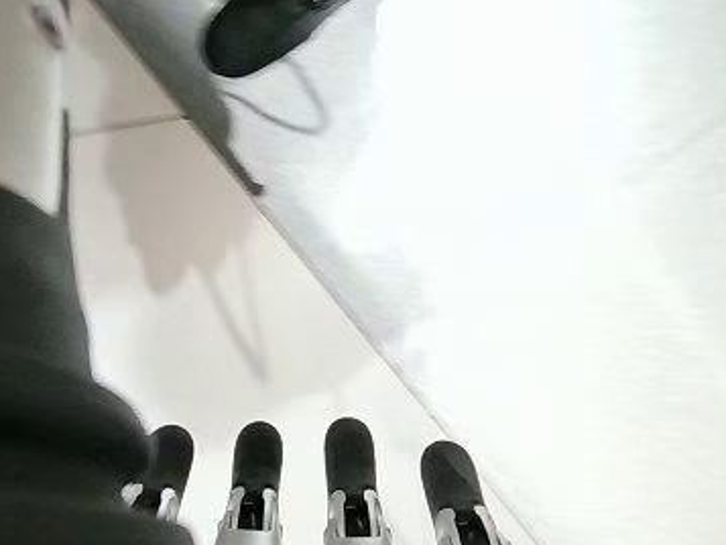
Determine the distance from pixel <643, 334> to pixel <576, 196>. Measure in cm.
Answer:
It comes to 15.4cm.
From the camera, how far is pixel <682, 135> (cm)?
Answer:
About 63.2cm from the camera.
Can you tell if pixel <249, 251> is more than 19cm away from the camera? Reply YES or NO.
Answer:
YES.
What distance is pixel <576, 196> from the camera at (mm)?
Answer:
Roughly 640mm.
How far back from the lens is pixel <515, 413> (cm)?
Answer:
The camera is 68.3cm from pixel <515, 413>.
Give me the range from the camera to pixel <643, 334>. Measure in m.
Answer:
The camera is 0.672m from pixel <643, 334>.
